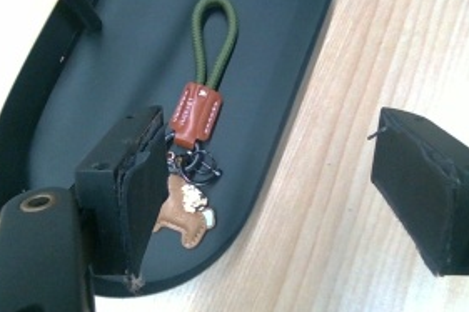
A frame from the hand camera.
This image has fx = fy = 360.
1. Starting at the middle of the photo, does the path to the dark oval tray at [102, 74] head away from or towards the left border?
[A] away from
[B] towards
[B] towards
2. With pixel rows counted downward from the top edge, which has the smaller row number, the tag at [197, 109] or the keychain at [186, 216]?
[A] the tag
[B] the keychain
[A] the tag
